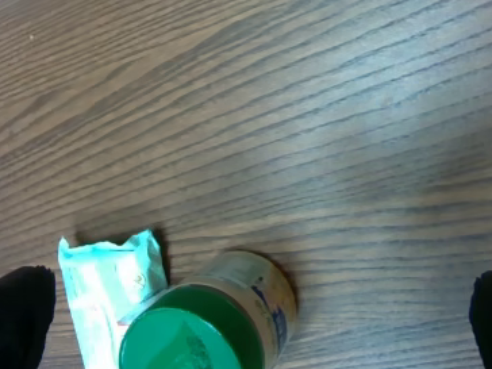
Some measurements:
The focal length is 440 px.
Query: After a horizontal flip of the picture, which one should I tell a viewer is the rightmost, the green-lidded jar or the teal packet located at [112, 273]?
Options: the teal packet | the green-lidded jar
Result: the teal packet
Query: Which way in the image should the green-lidded jar be dragged so it ends up nearer the teal packet located at [112, 273], left or right?
Options: right | left
Result: left
Query: Which would a lidar pulse from the camera bounce back from sooner: the green-lidded jar or the teal packet located at [112, 273]?
Options: the green-lidded jar | the teal packet
Result: the green-lidded jar
Query: Suppose someone insists the teal packet located at [112, 273] is not farther from the camera than the green-lidded jar. Are they wrong or right?
Options: wrong | right
Result: wrong
